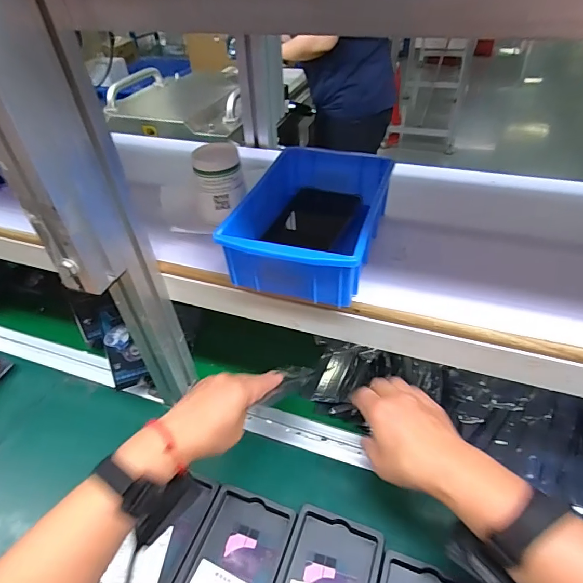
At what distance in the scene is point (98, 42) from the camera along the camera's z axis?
4.906 ft

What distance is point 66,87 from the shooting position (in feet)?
0.972

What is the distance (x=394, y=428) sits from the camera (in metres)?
0.371

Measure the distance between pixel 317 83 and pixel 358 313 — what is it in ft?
4.064

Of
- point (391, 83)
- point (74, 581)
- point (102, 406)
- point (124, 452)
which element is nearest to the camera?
point (74, 581)

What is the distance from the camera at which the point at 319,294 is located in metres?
0.368

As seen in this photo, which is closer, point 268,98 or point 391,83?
point 268,98

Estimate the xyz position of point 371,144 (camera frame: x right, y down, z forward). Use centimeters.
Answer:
(28.0, -51.8, 144.0)

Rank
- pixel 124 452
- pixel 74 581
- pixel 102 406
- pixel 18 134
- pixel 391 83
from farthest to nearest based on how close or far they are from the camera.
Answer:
1. pixel 391 83
2. pixel 102 406
3. pixel 124 452
4. pixel 74 581
5. pixel 18 134

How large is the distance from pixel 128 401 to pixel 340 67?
120.0 centimetres

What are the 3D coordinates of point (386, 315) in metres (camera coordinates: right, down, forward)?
(0.088, 0.022, 0.376)

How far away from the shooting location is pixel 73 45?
0.296m

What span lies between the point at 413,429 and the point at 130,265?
30.6cm

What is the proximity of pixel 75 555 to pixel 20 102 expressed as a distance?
32.4 cm

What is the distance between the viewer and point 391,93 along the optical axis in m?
1.387

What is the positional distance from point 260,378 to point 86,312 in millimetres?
368

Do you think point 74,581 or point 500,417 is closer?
point 74,581

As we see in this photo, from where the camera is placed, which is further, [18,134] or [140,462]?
[140,462]

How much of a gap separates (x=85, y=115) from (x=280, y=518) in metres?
0.433

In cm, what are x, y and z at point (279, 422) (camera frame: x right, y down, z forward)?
(-1.6, 17.7, 55.4)

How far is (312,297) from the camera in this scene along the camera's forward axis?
37.3 centimetres

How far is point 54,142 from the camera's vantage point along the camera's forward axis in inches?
11.75

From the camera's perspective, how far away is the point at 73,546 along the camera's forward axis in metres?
0.307
